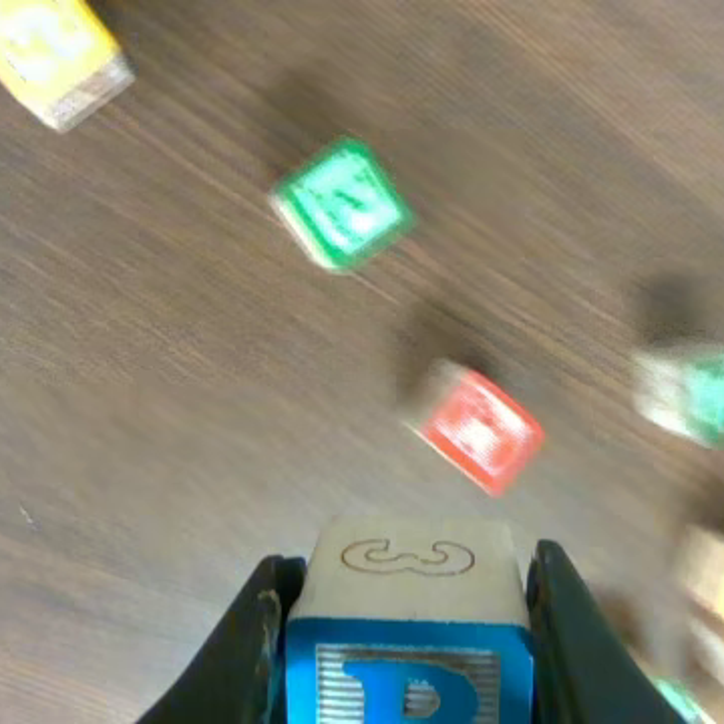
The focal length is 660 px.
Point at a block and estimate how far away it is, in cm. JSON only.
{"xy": [407, 632], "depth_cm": 7.7}
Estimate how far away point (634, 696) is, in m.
0.063
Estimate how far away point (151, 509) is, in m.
0.228
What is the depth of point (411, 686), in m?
0.078
